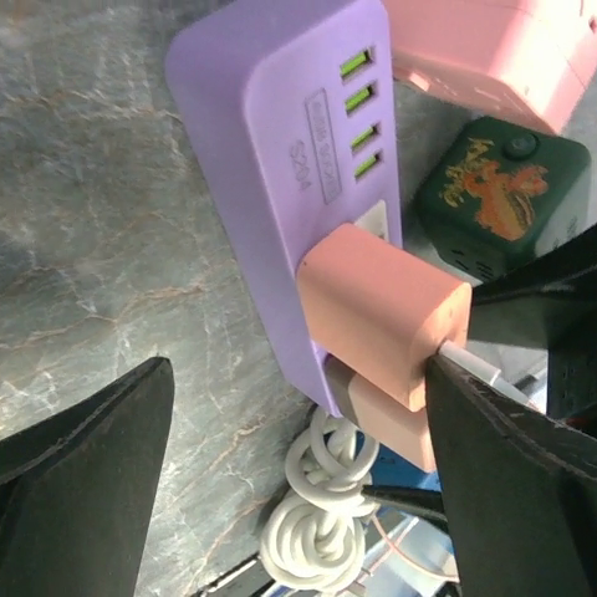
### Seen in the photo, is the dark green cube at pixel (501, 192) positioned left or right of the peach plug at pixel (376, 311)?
right

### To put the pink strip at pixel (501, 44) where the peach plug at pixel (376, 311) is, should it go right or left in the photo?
left

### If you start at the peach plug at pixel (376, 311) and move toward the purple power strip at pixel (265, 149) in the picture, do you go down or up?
up

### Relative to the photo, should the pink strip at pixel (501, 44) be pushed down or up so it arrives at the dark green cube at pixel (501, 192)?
down

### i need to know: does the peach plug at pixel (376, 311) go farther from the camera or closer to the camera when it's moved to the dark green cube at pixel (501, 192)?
farther

